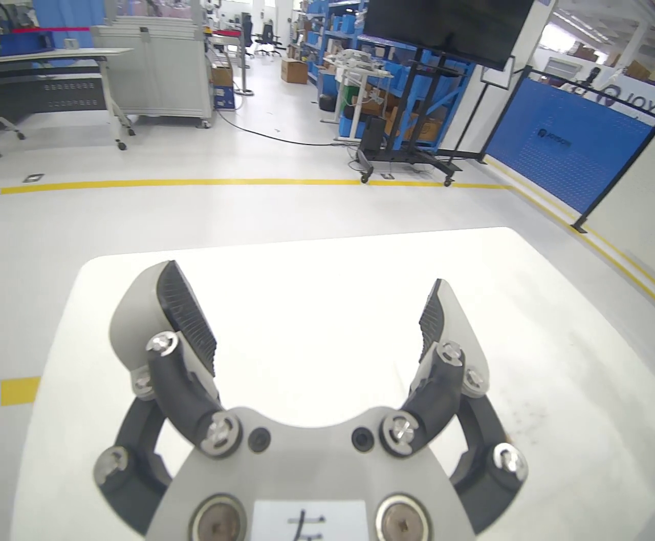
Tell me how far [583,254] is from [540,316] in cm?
268.8

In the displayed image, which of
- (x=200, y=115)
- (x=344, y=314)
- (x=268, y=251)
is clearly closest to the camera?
(x=344, y=314)

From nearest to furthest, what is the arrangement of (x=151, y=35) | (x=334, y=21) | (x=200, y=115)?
(x=151, y=35) → (x=200, y=115) → (x=334, y=21)

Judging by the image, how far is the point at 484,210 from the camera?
2354 millimetres

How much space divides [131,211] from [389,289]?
1.837m

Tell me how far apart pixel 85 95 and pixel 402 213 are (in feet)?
9.589

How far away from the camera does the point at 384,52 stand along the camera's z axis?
3.445m

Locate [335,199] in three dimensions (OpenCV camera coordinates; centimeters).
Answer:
(14.6, -59.8, 205.9)

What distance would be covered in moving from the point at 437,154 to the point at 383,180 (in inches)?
45.23

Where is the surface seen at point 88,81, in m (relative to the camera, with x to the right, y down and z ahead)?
(-1.946, -1.599, 1.853)

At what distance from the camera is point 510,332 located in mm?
421

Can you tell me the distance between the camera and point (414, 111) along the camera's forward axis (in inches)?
108.02

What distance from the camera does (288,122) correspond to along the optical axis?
3.269 meters

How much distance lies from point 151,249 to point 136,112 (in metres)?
2.156

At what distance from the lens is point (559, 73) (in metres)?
2.460

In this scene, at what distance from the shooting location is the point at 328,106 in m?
4.060

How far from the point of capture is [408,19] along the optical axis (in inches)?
63.15

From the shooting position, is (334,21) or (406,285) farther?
(334,21)

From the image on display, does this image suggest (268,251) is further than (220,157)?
No

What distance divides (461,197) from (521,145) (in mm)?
1338

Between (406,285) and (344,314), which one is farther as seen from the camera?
(406,285)

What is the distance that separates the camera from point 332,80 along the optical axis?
4.105 m

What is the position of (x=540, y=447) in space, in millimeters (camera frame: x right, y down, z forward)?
(296, 236, 296)
